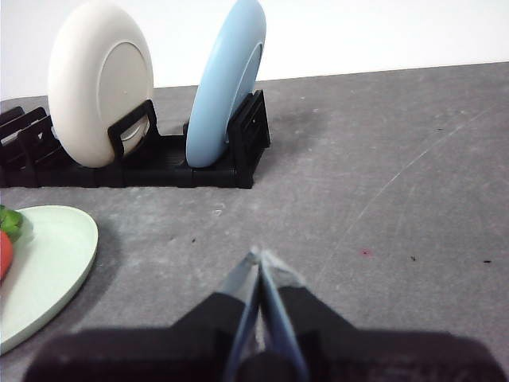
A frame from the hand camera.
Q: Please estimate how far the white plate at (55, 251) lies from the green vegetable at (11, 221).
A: about 62 millimeters
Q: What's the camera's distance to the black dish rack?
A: about 490 millimeters
